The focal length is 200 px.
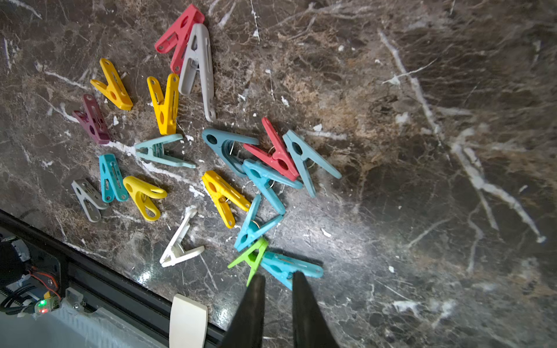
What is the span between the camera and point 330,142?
16.3cm

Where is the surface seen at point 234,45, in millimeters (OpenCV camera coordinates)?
(-39, -107, 176)

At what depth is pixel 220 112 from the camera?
0.189m

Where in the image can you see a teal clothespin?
(289,267)

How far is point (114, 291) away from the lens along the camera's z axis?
27.1 centimetres

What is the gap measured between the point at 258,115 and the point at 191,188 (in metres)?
0.105

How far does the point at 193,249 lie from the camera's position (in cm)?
21.3

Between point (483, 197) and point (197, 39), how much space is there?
25.1 centimetres

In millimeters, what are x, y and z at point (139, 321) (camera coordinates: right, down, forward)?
(-188, 189, 266)

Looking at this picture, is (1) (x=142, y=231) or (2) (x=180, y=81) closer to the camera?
(2) (x=180, y=81)

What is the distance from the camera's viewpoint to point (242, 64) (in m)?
0.177

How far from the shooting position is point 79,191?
0.252m

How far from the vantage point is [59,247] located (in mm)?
298

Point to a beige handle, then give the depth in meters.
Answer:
(188, 322), 0.231 meters

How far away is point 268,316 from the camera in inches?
8.00

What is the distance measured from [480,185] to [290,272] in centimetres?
15.7

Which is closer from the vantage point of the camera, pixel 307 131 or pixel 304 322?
pixel 304 322

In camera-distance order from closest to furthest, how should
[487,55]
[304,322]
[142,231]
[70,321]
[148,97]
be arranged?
[304,322], [487,55], [148,97], [142,231], [70,321]

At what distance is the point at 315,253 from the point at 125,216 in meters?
0.240
